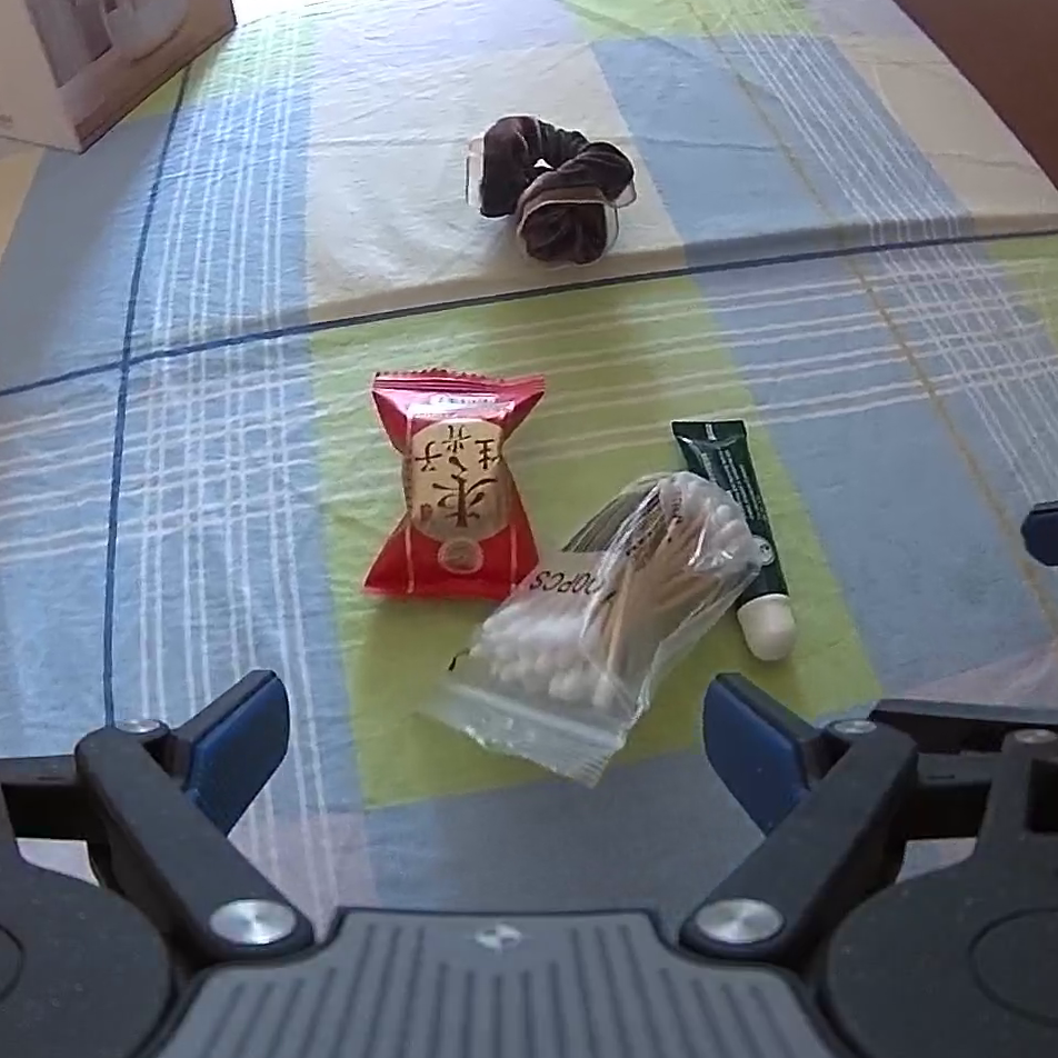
The width across the dark hair scrunchie works out to 4.7 centimetres.
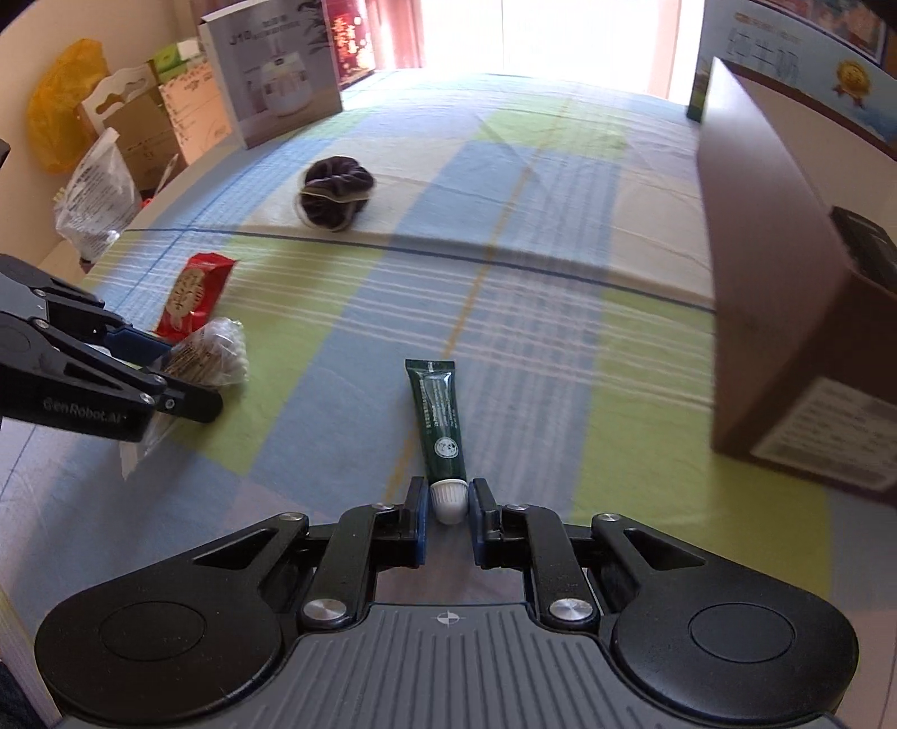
The width across the green tube works out to 1.7 centimetres.
